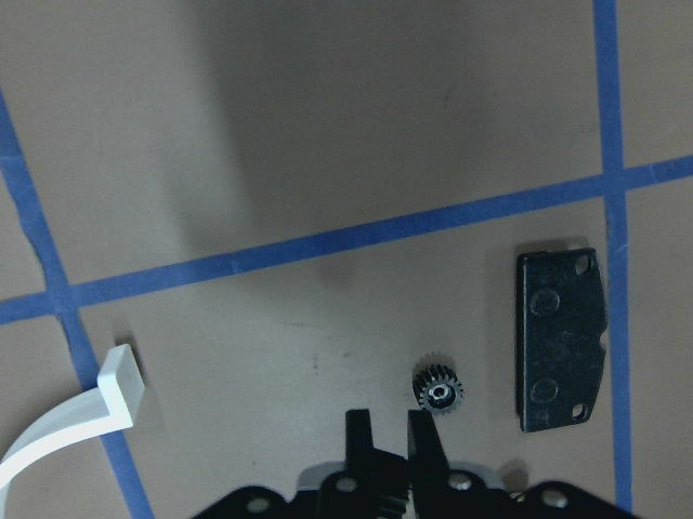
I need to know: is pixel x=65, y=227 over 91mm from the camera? Yes.
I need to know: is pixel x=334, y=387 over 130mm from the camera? Yes.
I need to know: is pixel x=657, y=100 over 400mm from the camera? No.
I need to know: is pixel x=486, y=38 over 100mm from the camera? Yes.
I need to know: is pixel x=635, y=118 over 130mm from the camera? Yes.
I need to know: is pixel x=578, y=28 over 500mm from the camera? No.
